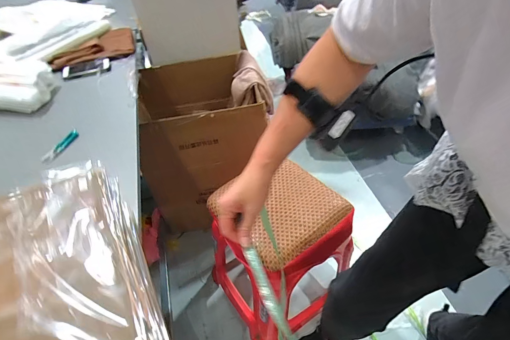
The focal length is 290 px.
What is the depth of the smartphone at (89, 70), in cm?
85.4
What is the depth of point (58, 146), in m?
0.647
